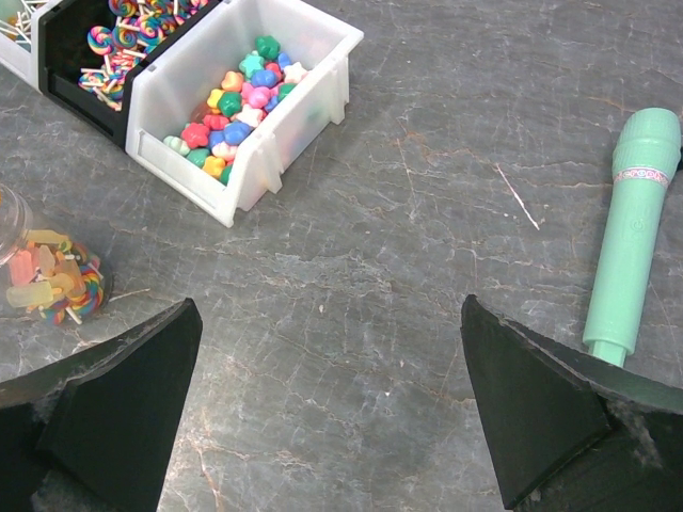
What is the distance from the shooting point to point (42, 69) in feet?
1.329

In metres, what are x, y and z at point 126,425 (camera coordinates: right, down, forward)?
(-0.046, 0.036, 0.096)

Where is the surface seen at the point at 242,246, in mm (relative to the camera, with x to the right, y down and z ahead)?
(-81, -8, 380)

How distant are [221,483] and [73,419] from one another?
26.8cm

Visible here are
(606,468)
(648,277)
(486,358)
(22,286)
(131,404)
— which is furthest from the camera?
(648,277)

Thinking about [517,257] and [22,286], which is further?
[517,257]

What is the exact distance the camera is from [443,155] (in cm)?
40.7

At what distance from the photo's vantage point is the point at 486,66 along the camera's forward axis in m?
0.445

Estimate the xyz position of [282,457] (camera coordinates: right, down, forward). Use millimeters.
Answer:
(-41, 138, 316)

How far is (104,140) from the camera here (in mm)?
430

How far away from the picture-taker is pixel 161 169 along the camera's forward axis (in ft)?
1.226

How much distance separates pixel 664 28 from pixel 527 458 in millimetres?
524

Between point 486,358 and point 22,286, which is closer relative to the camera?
point 486,358

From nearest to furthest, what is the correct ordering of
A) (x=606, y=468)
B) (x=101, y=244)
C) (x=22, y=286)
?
(x=606, y=468) → (x=22, y=286) → (x=101, y=244)

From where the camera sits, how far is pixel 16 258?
0.923 feet

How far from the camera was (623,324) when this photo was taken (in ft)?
1.022

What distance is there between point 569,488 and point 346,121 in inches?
15.07

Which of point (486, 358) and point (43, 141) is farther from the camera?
point (43, 141)

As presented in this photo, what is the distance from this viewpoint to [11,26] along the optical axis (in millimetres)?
459

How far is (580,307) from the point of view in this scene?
349 millimetres

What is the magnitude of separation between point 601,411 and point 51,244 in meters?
0.330

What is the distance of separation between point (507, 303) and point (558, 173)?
12.9cm

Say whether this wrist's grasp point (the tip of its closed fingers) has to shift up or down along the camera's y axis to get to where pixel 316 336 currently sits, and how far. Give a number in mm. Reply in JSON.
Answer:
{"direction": "down", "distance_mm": 43}

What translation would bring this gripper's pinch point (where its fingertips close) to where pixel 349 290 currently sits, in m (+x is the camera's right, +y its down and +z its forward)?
(0.010, 0.010, 0.212)

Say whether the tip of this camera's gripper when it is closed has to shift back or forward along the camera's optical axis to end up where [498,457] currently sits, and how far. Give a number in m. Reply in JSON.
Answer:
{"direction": "back", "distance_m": 0.032}

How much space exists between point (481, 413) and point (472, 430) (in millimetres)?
207

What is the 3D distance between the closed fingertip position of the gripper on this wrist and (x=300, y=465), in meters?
0.208
